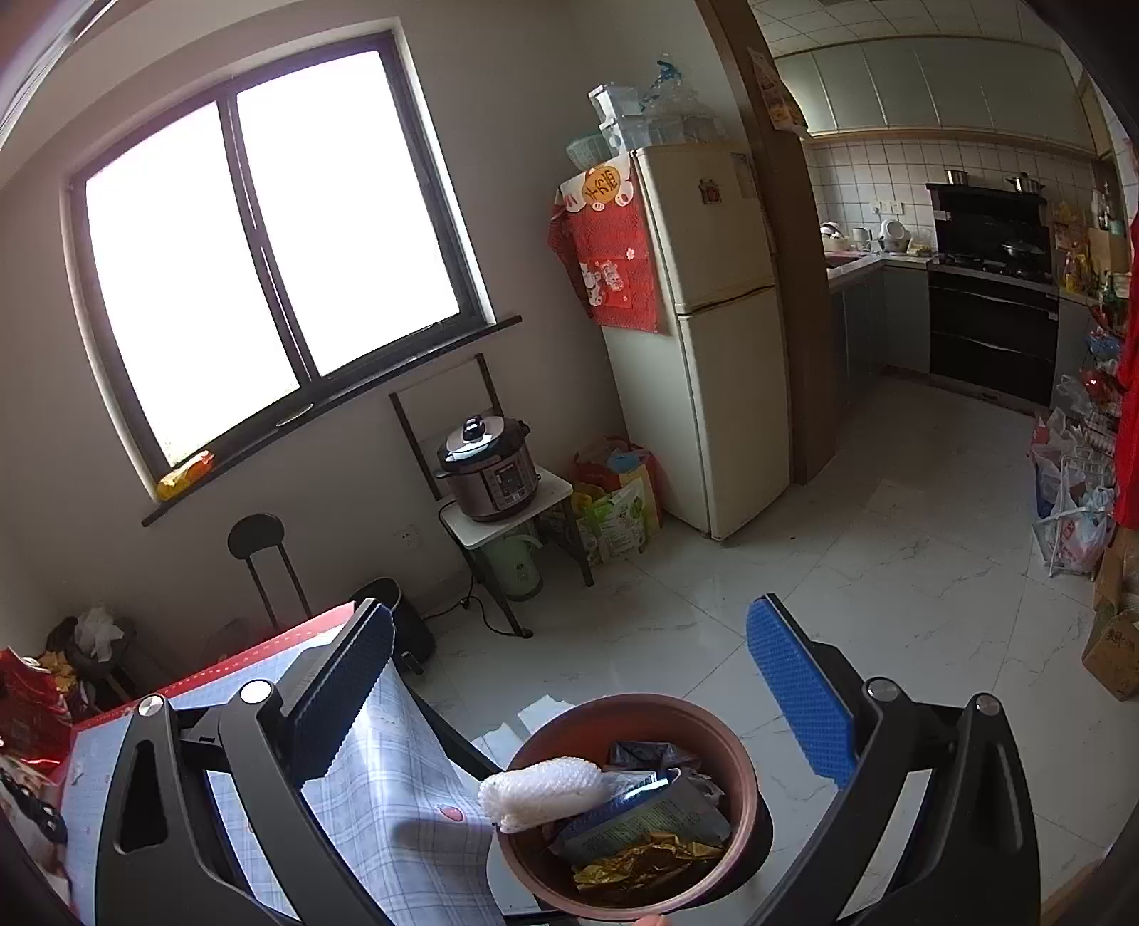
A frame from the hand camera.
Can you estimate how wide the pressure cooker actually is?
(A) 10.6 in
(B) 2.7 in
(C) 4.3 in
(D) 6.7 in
A
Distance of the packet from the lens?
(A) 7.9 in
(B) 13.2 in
B
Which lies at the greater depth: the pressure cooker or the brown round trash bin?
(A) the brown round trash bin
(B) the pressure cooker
B
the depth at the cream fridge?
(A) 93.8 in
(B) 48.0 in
B
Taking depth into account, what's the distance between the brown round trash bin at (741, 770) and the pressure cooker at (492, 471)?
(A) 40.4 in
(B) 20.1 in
A
